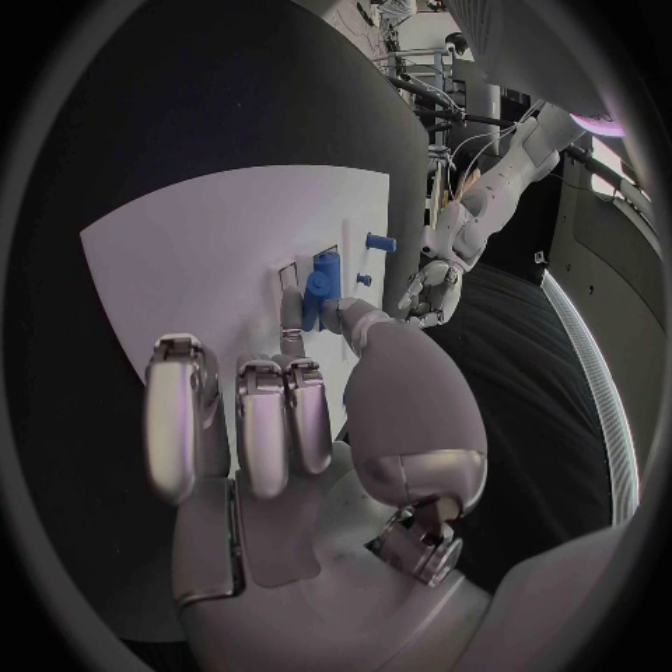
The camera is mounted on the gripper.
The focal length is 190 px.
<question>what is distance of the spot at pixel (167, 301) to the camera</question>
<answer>It's roughly 3.5 inches from the lens.</answer>
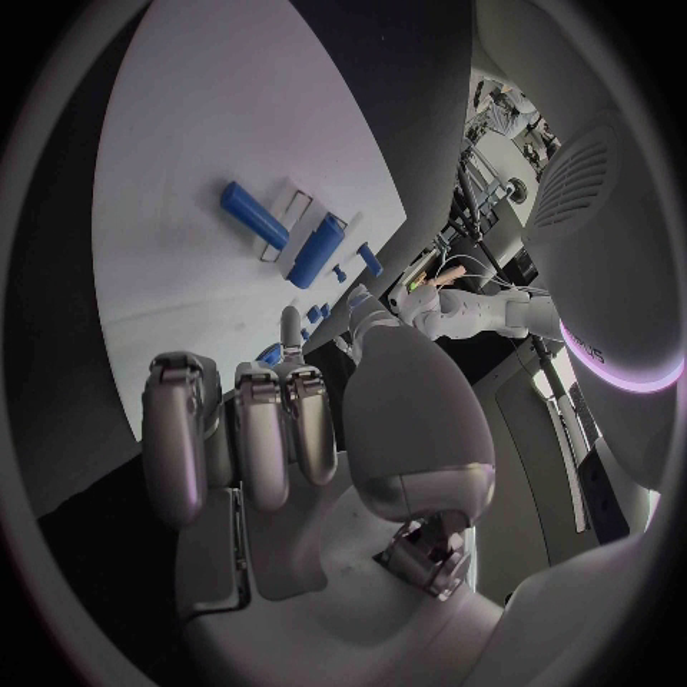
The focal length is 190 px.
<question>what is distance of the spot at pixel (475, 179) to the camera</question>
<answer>It's roughly 50.7 inches from the lens.</answer>
